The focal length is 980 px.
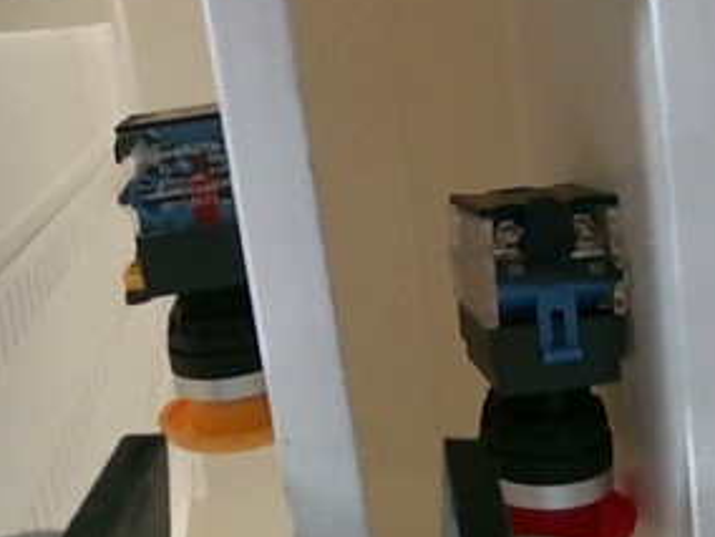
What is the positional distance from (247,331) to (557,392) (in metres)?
0.069

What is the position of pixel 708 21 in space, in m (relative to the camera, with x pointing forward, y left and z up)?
(0.148, -0.055, 0.038)

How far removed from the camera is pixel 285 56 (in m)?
0.138

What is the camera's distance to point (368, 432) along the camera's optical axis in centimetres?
25.9

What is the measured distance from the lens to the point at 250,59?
0.451ft

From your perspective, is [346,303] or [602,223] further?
[346,303]

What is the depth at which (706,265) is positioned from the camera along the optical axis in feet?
0.522

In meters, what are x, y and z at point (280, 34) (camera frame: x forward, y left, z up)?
(0.137, 0.011, 0.034)

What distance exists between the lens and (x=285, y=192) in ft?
0.468

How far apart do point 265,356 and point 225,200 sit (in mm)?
68

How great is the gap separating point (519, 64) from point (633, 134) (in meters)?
0.069

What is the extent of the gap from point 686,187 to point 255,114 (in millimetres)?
70

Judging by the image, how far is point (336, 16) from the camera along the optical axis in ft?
0.762

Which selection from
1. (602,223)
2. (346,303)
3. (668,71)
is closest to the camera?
(668,71)

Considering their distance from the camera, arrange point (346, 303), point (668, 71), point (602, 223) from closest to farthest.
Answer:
1. point (668, 71)
2. point (602, 223)
3. point (346, 303)

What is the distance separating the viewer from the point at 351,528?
0.158 meters

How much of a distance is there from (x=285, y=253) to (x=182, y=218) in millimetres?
71

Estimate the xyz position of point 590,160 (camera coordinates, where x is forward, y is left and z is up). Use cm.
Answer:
(20.9, -5.0, 2.4)

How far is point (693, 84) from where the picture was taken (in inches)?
5.93

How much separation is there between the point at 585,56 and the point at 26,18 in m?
0.152

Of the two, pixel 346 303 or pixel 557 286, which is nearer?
pixel 557 286

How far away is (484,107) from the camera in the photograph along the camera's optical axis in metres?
0.248
